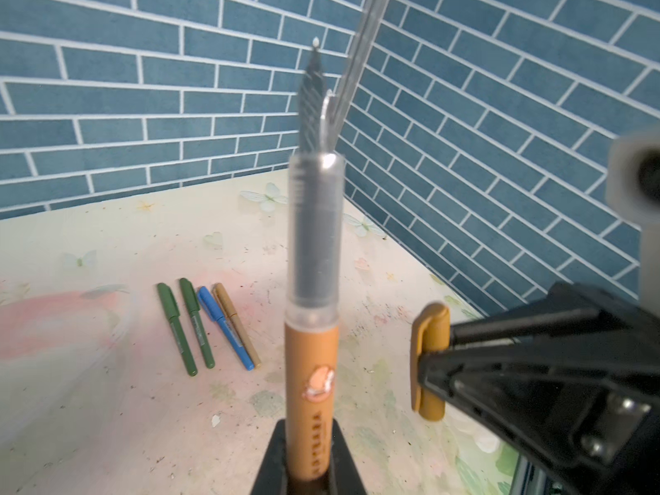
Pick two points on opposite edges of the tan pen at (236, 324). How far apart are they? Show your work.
Physical span ~ 13.6 cm
Opposite edges: (215, 284), (259, 366)
Apparent span = sqrt((259 - 215)**2 + (366 - 284)**2) = 93 px
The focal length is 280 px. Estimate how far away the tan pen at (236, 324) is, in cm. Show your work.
Distance from the camera = focal length * physical span / apparent span = 280 * 13.6 / 93 = 40.9 cm
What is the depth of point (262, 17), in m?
0.475
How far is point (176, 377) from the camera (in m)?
0.338
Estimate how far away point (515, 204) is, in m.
0.556
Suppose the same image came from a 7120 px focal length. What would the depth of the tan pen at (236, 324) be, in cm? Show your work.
Distance from the camera = focal length * physical span / apparent span = 7120 * 13.6 / 93 = 1041.2 cm
